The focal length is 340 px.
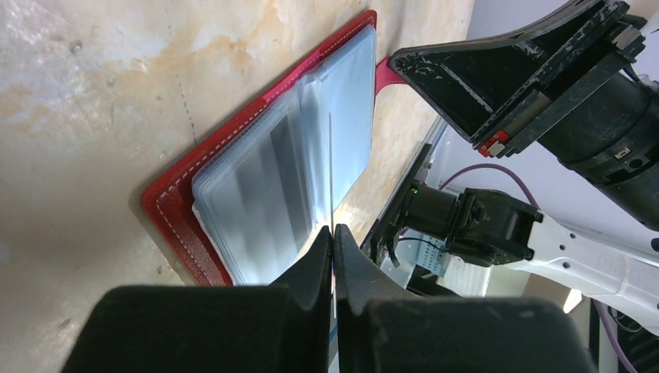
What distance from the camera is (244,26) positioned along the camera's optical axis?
0.367ft

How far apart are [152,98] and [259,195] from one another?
5.7 cm

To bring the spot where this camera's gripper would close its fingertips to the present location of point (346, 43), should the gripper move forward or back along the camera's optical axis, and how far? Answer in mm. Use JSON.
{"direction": "forward", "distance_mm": 22}

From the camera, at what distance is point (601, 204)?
643 millimetres

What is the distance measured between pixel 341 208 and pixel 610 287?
1.068ft

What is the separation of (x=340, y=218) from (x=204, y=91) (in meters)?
0.18

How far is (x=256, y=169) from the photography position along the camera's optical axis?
13.0 cm

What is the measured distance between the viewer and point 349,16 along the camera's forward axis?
172mm

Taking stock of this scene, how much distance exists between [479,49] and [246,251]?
18.2 cm

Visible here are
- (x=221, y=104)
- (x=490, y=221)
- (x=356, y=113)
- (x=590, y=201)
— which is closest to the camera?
(x=221, y=104)

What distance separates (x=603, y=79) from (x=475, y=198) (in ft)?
0.79

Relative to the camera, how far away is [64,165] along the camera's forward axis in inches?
3.03

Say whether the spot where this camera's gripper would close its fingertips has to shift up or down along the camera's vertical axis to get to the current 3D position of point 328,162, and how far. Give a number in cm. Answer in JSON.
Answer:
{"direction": "up", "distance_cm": 3.3}

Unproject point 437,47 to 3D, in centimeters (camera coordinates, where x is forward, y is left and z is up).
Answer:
(22.1, -6.8, 9.2)

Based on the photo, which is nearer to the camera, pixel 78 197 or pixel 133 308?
pixel 133 308

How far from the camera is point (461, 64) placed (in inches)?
8.51

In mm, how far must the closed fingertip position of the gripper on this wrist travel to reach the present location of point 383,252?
277

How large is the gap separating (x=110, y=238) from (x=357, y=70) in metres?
0.14

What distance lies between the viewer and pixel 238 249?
136mm

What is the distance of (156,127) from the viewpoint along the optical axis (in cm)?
9.5

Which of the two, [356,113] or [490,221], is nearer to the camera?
[356,113]

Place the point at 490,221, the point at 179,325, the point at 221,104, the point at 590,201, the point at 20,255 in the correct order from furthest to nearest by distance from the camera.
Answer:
the point at 590,201, the point at 490,221, the point at 221,104, the point at 20,255, the point at 179,325

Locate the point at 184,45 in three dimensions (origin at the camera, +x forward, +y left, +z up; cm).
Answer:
(9.4, 4.3, 4.0)

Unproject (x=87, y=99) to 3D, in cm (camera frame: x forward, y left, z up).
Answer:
(7.7, 5.7, 2.0)

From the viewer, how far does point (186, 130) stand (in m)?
0.10

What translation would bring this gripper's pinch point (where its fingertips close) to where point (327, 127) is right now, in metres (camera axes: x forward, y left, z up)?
(0.023, 0.004, 0.049)

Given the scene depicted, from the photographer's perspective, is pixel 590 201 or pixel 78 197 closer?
pixel 78 197
